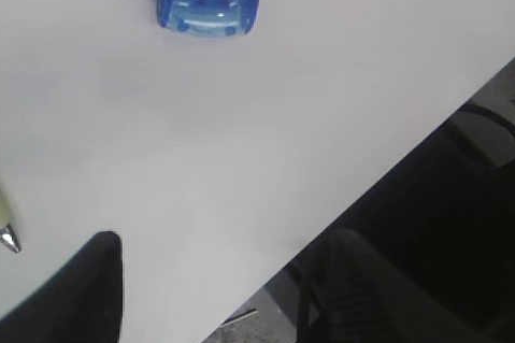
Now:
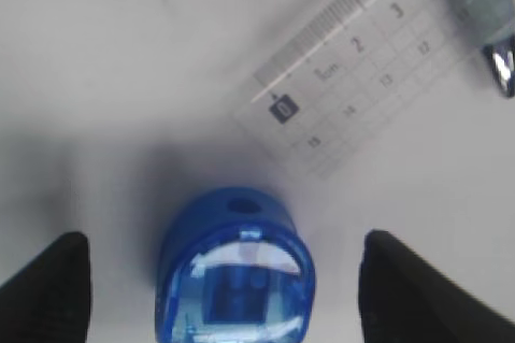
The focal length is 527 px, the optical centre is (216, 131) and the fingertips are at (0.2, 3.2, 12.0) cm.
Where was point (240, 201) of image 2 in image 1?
out of view
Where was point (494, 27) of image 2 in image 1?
out of view
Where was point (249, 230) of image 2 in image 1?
out of view
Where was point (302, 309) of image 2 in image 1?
[252, 2]
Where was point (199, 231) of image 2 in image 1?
out of view
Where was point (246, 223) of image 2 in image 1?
out of view
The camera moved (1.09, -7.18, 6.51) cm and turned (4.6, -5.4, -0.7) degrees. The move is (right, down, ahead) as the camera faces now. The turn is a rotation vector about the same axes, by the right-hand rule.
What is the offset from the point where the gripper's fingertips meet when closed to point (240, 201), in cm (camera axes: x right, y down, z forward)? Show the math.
Same point in image 1: out of view, so can't triangulate
Estimated depth: about 12.1 cm
Right of the camera = (x - centre x) * depth / focal length = (240 - 216) * 12.1 / 527 = 0.6 cm
Down from the camera = (y - centre y) * depth / focal length = (201 - 131) * 12.1 / 527 = 1.6 cm
Offset = (right, down, depth) - fingertips = (0.6, 1.6, 12.1) - (0.2, 3.2, 12.0) = (0.4, -1.6, 0.1) cm
Between the fingers? maybe
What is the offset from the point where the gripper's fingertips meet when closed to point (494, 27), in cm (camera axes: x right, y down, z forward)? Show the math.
Same point in image 1: out of view, so can't triangulate
Estimated depth: about 11.6 cm
Right of the camera = (x - centre x) * depth / focal length = (494 - 216) * 11.6 / 527 = 6.1 cm
Down from the camera = (y - centre y) * depth / focal length = (27 - 131) * 11.6 / 527 = -2.3 cm
Offset = (right, down, depth) - fingertips = (6.1, -2.3, 11.6) - (0.2, 3.2, 12.0) = (5.9, -5.5, -0.4) cm
Between the fingers? no
